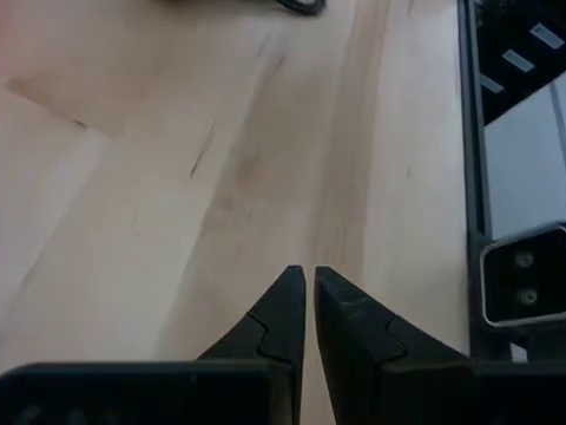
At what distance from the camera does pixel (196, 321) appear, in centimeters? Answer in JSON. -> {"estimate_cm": 13.8}
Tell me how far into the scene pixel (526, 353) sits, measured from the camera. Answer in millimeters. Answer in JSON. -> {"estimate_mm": 179}
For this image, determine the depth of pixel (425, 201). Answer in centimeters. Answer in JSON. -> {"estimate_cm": 21.9}
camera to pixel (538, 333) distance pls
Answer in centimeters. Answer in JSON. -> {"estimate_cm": 16.4}
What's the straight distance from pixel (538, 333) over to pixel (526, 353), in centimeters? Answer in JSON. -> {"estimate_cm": 2.1}
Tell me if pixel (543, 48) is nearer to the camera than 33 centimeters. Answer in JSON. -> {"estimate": false}
